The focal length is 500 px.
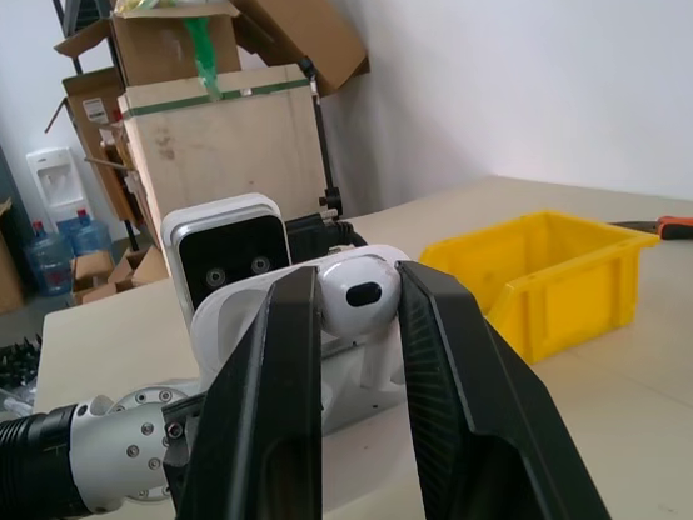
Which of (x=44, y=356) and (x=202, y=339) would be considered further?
(x=44, y=356)

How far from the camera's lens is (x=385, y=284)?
95mm

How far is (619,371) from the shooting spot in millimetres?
380

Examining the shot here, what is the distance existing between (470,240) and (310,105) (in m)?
0.79

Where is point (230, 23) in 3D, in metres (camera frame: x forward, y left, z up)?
(1.027, 0.246, 0.502)

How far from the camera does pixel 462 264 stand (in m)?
0.48

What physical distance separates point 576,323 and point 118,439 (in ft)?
1.13

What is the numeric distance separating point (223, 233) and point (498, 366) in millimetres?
143

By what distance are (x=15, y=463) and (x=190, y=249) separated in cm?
14.0

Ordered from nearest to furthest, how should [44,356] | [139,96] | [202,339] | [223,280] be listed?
[202,339], [223,280], [44,356], [139,96]

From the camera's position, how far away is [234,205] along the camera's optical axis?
0.19 meters

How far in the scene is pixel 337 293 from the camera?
9.3 cm

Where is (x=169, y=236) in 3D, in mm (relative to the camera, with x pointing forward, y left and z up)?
(186, 68, 9)

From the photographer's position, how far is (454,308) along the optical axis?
7.6 centimetres

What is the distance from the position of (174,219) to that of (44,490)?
0.470 feet

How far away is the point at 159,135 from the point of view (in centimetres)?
100.6

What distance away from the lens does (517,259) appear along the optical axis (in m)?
0.51

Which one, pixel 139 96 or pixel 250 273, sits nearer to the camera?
pixel 250 273

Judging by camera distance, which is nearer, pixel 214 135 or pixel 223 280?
pixel 223 280

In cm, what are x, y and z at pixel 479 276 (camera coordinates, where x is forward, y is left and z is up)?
(49.1, -13.0, -1.6)

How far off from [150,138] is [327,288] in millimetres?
1022

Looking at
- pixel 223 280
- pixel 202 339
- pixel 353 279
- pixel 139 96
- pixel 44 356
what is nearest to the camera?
pixel 353 279

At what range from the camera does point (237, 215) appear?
0.19 meters
